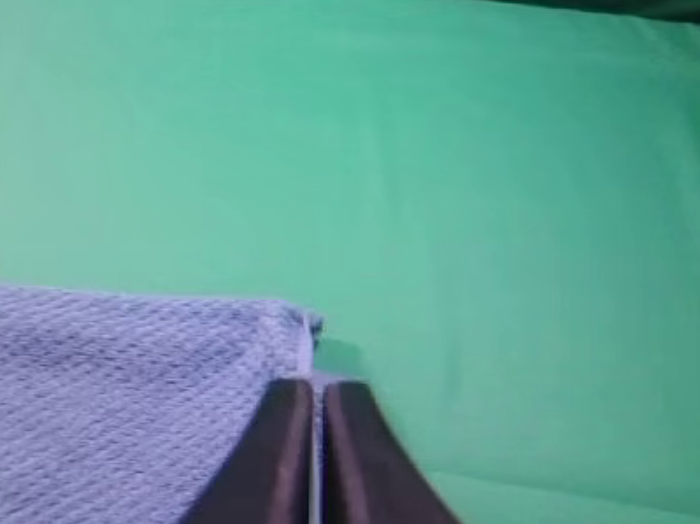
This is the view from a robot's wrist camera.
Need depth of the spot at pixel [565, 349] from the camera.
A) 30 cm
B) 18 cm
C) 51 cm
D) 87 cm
C) 51 cm
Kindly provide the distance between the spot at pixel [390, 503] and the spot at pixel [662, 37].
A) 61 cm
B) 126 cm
A) 61 cm
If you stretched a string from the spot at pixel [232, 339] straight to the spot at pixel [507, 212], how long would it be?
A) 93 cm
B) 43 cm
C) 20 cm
C) 20 cm
